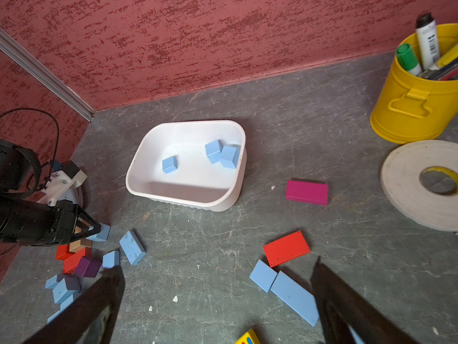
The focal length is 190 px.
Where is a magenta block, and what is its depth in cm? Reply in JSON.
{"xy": [309, 192], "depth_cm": 30.6}
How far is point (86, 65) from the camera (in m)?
0.59
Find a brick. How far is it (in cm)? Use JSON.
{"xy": [286, 288], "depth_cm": 25.9}
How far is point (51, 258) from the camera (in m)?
0.46
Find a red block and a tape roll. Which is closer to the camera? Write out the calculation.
Red block: pixel (288, 247), depth ≈ 28.1 cm
Tape roll: pixel (420, 202), depth ≈ 25.4 cm
Depths: 25.4 < 28.1
Closer: tape roll
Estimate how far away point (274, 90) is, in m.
0.45
